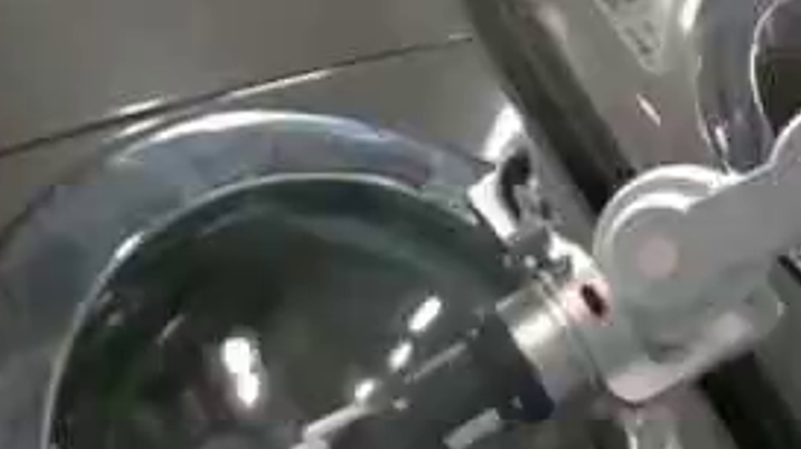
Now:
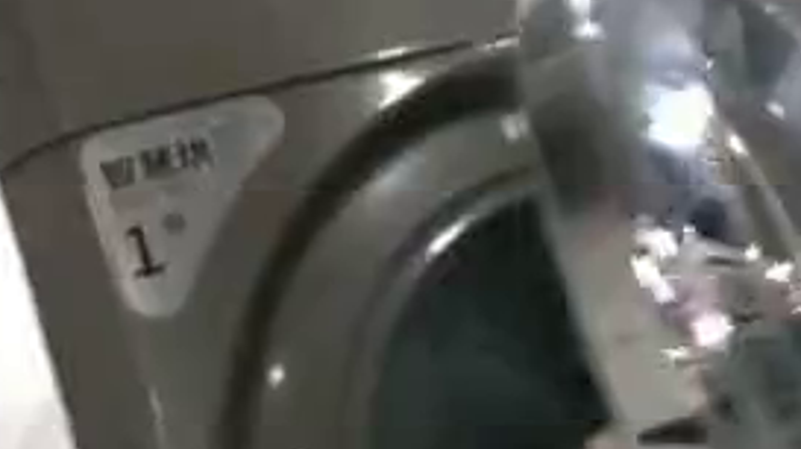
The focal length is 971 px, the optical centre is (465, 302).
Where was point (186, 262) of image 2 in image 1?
out of view
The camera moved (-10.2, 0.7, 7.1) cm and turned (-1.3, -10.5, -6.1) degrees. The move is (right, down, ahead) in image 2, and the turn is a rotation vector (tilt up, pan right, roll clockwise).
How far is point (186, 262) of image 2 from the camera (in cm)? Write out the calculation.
In image 1: out of view, so can't triangulate
Depth by eye ≈ 57.7 cm
